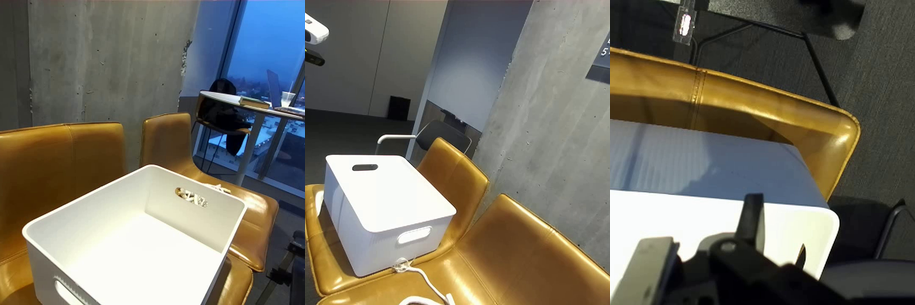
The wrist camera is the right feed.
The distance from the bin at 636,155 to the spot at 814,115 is 23.0 cm.
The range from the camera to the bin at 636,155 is 41.5 cm.
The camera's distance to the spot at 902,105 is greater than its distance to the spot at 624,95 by 94.4 cm.
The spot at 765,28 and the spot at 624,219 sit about 88.3 cm from each other.
